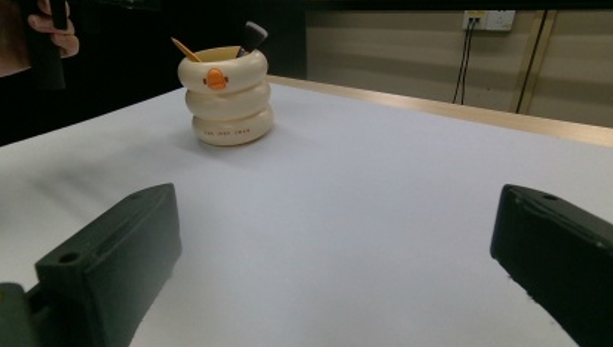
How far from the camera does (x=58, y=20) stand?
0.285 metres

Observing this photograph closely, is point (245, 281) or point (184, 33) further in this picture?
point (184, 33)

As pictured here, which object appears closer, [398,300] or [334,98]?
[398,300]

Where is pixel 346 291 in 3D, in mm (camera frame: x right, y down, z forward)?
(25, 74, 201)

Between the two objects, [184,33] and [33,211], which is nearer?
[33,211]

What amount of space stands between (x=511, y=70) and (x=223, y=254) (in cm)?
144.2

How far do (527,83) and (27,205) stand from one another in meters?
1.548

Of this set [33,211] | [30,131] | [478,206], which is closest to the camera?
[478,206]

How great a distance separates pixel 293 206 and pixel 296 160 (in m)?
0.079

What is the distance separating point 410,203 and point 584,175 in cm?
16.0

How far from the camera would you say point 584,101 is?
1.205 metres

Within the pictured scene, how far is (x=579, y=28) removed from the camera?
3.686ft

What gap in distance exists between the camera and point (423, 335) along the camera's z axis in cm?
17.3

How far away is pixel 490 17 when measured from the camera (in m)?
1.220

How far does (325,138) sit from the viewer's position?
38.4 centimetres

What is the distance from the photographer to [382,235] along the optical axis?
240mm

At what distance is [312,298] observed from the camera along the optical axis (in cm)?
19.9

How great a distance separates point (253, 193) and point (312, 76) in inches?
62.94

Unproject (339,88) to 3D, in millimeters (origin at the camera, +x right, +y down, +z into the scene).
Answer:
(61, -160, 603)

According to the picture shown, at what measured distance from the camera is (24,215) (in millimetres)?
297

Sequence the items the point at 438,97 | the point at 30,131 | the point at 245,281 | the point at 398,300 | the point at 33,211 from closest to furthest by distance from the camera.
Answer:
1. the point at 398,300
2. the point at 245,281
3. the point at 33,211
4. the point at 30,131
5. the point at 438,97

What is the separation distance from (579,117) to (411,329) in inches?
58.31

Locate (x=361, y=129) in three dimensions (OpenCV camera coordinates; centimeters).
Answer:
(6.8, -5.4, 39.7)
